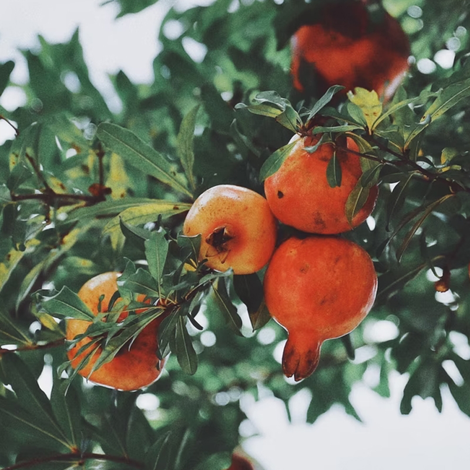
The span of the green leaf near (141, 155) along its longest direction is 84 mm.
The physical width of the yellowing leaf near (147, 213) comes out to 14 mm.
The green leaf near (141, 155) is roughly 19 mm across.
